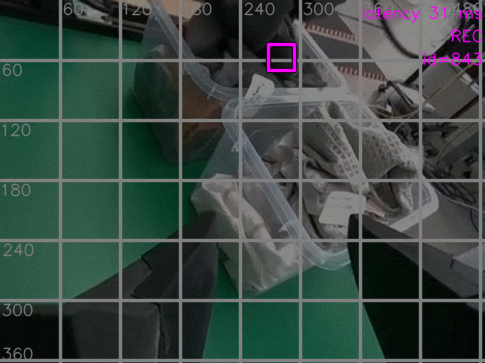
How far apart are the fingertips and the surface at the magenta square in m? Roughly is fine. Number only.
0.29
